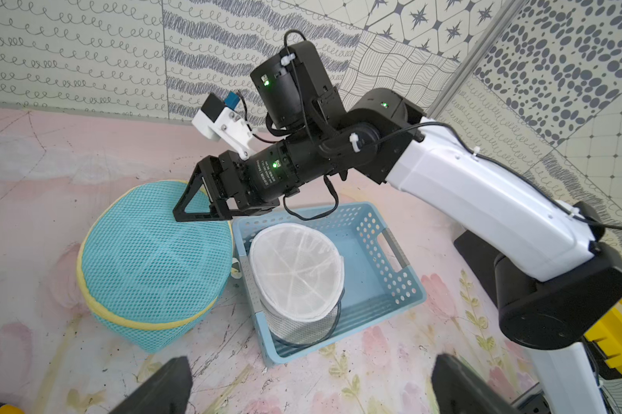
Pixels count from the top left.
How far must the fingertips go to be at the blue perforated basket @ (407, 276)? Answer in millimeters.

429 mm.

